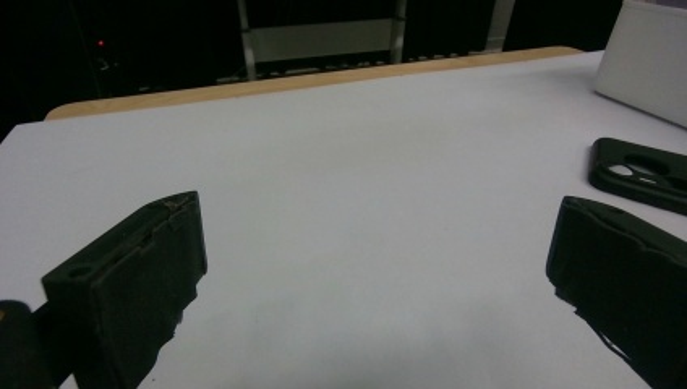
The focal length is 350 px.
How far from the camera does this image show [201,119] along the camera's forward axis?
1.109 ft

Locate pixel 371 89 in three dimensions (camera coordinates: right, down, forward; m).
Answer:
(0.032, -0.120, 0.403)

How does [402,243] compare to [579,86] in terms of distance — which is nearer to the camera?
[402,243]

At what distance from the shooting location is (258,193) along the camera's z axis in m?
0.249

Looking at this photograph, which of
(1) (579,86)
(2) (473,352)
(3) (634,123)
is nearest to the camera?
(2) (473,352)

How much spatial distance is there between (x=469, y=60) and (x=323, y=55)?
1347mm

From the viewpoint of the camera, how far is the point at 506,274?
0.194 m

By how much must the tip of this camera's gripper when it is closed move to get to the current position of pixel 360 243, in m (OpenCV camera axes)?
(0.000, 0.022, 0.098)

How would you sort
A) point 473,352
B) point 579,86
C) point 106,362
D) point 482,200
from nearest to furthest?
point 106,362, point 473,352, point 482,200, point 579,86

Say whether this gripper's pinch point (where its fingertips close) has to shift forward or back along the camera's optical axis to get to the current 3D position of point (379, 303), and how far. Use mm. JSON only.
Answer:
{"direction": "forward", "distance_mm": 65}

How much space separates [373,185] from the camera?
0.845ft

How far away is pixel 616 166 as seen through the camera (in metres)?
0.262

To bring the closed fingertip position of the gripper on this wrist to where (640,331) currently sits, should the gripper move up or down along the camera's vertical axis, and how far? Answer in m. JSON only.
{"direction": "down", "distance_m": 0.019}

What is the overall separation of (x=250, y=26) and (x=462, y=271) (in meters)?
1.677

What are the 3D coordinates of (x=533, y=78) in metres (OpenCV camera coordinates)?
(0.241, -0.148, 0.443)

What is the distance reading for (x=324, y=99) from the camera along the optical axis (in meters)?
0.379

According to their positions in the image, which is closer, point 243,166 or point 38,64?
point 243,166

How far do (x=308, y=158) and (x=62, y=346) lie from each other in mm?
235

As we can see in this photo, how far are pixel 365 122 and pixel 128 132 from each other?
21.7cm

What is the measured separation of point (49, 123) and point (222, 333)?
30.1 cm

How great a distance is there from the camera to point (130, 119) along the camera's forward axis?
337mm

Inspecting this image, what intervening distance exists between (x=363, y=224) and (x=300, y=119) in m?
0.158

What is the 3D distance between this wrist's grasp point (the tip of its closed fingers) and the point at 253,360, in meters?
0.092

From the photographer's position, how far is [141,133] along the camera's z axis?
315 mm

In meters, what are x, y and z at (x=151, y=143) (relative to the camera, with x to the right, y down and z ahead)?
(-0.166, -0.045, 0.302)

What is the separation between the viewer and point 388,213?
23.4 cm

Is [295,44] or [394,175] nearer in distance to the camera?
[394,175]
